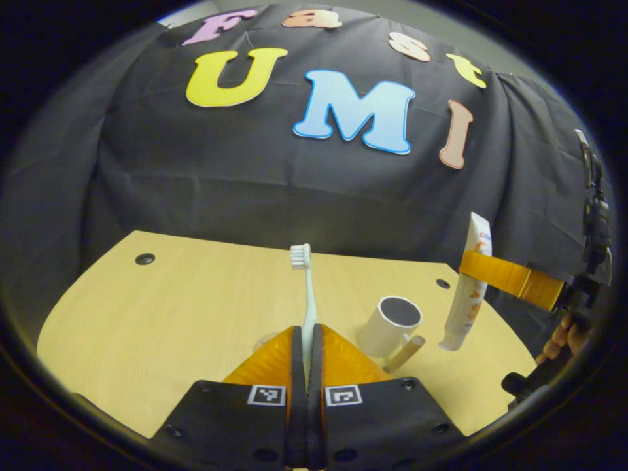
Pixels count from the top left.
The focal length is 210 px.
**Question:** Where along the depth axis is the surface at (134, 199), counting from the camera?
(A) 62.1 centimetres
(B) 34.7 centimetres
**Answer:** (A)

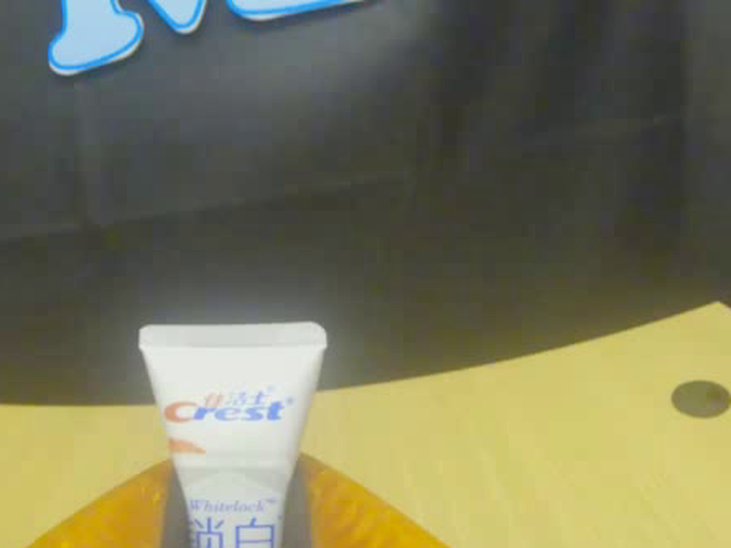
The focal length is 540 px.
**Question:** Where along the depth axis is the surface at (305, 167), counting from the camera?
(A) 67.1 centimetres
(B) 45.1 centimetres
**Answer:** (B)

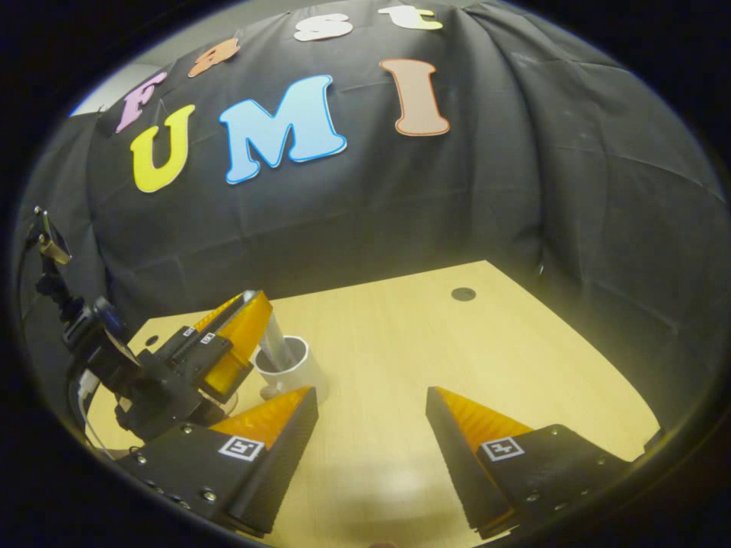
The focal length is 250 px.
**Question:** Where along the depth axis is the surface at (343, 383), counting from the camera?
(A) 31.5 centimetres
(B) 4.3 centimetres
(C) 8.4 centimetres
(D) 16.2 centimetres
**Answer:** (A)

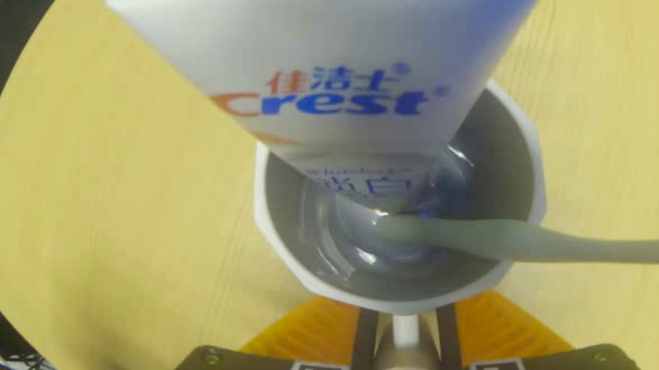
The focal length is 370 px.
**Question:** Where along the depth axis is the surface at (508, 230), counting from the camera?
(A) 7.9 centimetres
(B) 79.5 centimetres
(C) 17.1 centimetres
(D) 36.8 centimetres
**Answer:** (A)

